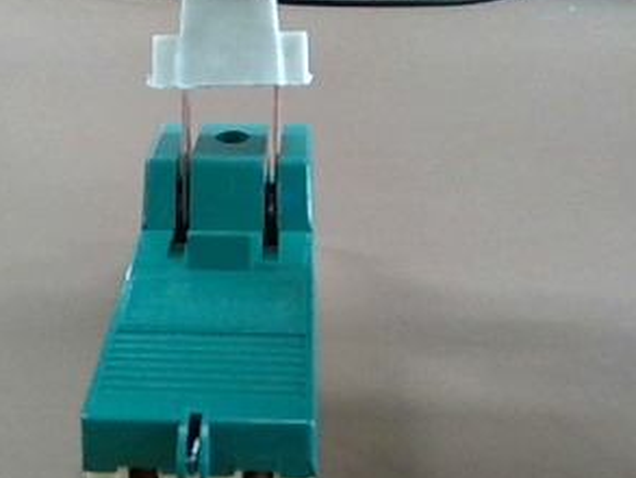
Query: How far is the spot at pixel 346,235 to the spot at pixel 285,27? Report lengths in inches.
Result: Just about 10.3 in.
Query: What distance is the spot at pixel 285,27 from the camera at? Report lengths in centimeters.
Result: 50.3 cm.
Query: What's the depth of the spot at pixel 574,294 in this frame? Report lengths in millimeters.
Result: Approximately 251 mm.
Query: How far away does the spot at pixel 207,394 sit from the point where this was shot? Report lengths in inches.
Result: About 6.1 in from the camera.
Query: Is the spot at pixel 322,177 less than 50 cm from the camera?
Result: yes
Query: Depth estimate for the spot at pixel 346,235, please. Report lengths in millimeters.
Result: I'd estimate 275 mm.
